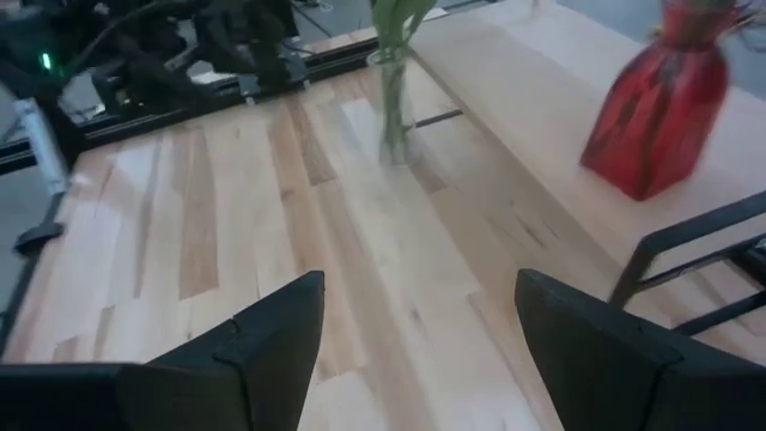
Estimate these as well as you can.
Forward gap along the approach axis between gripper tips and the small vase near x=397, y=147? 44.3 centimeters.
Forward gap along the approach axis between gripper tips and the red vase near x=666, y=95? 12.9 centimeters.
Gripper-frame vertical error to the red vase near x=666, y=95? Up 4.4 centimeters.
can u tell if the red vase near x=666, y=95 is left or right of gripper Right.
